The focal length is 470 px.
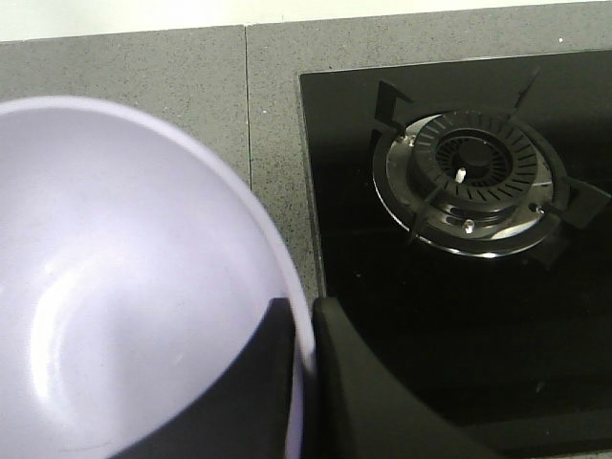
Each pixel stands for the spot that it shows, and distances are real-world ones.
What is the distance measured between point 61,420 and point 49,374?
0.015 metres

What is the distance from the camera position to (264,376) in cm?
8.1

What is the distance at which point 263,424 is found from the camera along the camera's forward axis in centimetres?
6.6

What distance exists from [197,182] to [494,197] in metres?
0.324

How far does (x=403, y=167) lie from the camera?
0.447 m

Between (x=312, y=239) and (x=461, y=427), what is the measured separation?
0.588 feet

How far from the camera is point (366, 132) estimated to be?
1.581ft

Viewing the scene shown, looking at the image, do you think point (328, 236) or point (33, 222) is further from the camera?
point (328, 236)

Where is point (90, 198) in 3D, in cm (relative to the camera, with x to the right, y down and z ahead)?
(-6.8, -0.5, 15.0)

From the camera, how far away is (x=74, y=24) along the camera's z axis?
1.936 ft

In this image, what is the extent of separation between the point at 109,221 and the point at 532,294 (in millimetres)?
339

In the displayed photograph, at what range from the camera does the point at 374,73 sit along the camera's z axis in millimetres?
536

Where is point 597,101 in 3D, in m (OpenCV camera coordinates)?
(0.307, -0.120, 0.506)

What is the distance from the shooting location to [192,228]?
0.150 meters

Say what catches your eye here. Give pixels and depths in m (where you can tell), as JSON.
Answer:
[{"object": "round gas burner", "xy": [475, 181], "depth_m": 0.423}, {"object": "lavender bowl", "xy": [123, 288], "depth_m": 0.157}, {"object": "black glass hob", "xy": [459, 288]}]

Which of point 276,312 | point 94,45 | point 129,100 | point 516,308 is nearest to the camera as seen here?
point 276,312

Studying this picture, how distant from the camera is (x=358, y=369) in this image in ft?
0.274

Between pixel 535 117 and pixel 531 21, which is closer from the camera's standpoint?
pixel 535 117
